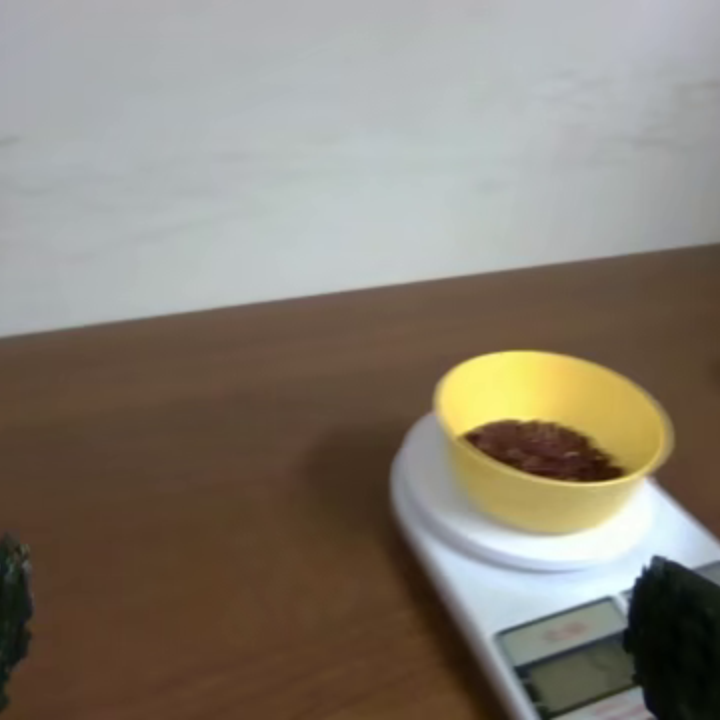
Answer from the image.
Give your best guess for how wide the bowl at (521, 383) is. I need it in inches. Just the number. 4.5
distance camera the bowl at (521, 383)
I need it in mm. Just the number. 399
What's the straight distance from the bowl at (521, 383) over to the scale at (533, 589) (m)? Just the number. 0.128
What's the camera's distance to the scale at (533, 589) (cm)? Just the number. 32.0
